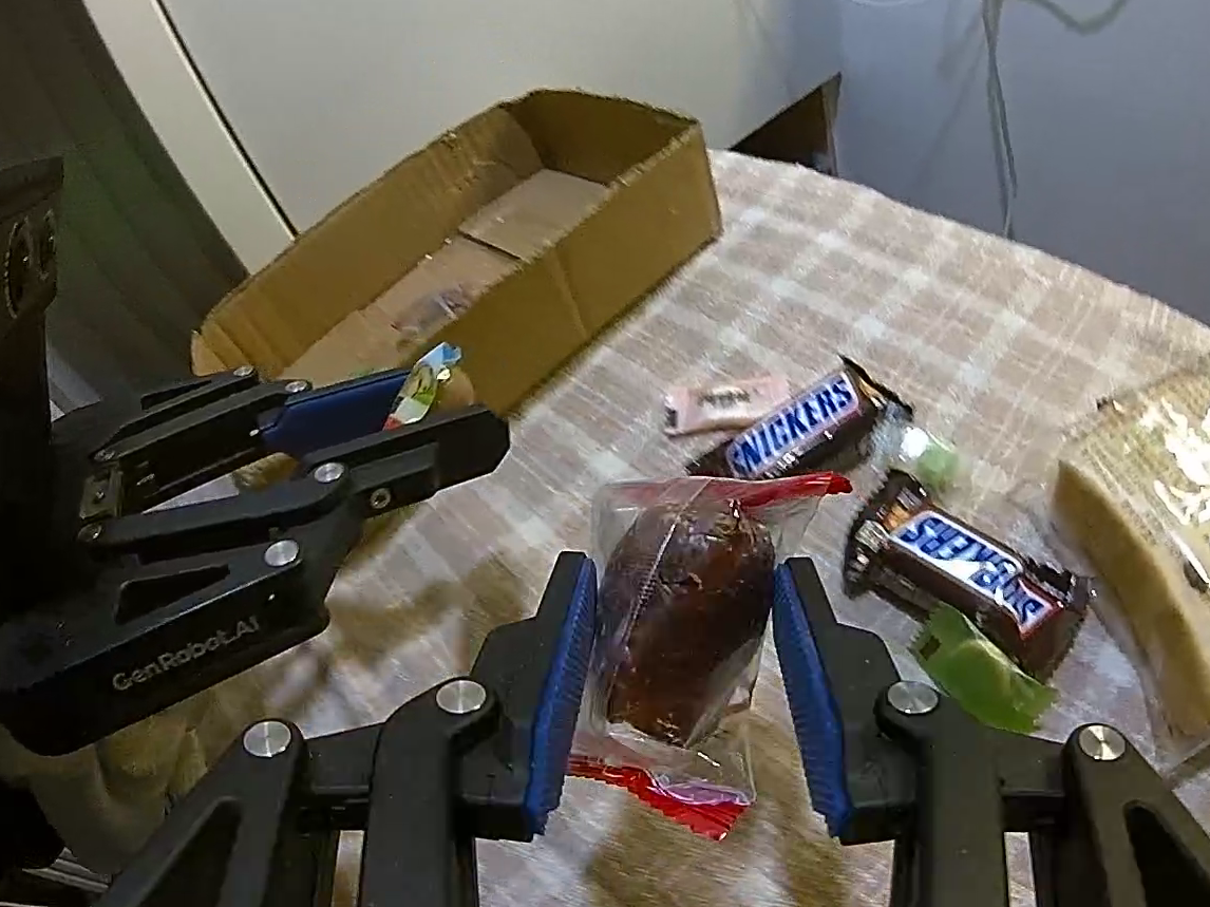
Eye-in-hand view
### Which way do you tap the green candy packet seen at (950, 649), right or left in this view, to open the gap between it and the dark sweet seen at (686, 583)?
right

### Is pulling the dark sweet to the left in the photo a way to move it away from the green candy packet seen at (950, 649)?
yes

### Suppose the dark sweet and the green candy packet seen at (950, 649) were shifted, keeping their distances from the camera, so it looked straight through both. Which would be at the back, the dark sweet or the green candy packet seen at (950, 649)?
the green candy packet

